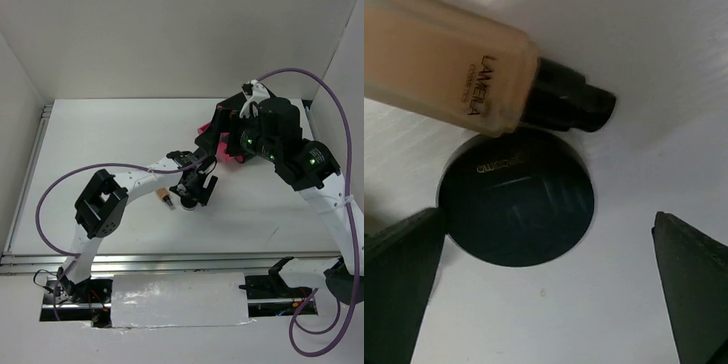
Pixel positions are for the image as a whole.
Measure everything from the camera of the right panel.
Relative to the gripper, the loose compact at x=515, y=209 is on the left.
